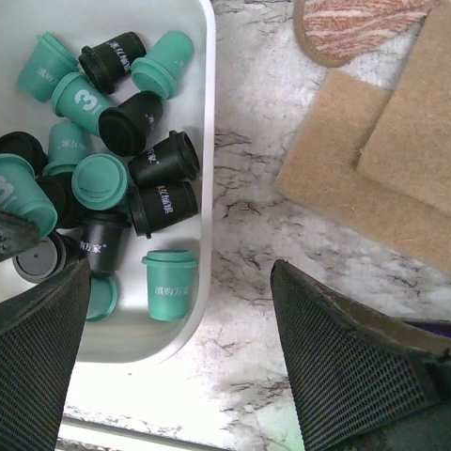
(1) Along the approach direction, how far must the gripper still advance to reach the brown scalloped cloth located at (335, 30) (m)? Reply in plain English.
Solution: Along the tool axis, the brown scalloped cloth located at (335, 30) sits beyond the tool tip by 0.196m.
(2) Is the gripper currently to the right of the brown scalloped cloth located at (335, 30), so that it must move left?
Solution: No
